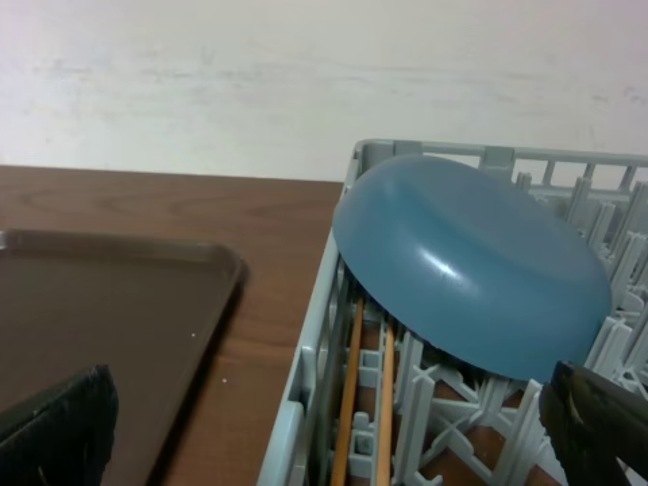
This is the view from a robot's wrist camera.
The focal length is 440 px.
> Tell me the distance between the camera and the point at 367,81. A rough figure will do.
Approximately 0.53 m.
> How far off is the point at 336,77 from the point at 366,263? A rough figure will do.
Approximately 0.35 m.
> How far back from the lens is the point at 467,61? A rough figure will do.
Approximately 0.51 m.
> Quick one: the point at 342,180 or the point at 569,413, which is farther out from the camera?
The point at 342,180.
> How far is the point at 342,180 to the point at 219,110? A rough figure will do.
Approximately 0.19 m.
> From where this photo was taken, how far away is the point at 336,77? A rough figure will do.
Approximately 0.53 m.
